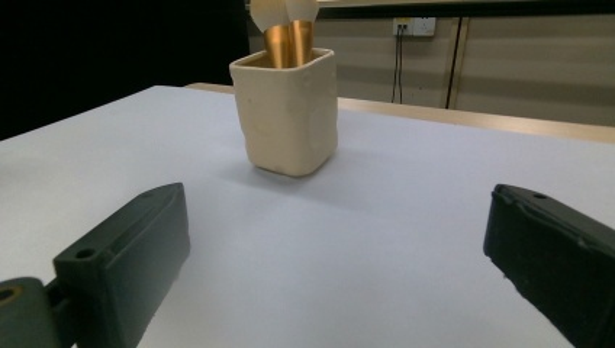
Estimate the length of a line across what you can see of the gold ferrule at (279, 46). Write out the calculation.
True span ≈ 2.5 cm
Edge pixels: (266, 49), (290, 45)
Span in pixels = √((290 - 266)² + (49 - 45)²) = 24 px
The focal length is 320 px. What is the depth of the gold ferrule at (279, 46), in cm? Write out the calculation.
Distance from the camera = focal length × true span / span in pixels = 320 × 2.5 / 24 = 33.3 cm
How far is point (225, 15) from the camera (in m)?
1.484
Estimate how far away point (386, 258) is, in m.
0.219
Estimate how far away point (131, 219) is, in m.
0.070
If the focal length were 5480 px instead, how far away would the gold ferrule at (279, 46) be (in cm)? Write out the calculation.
Distance from the camera = focal length × true span / span in pixels = 5480 × 2.5 / 24 = 570.8 cm
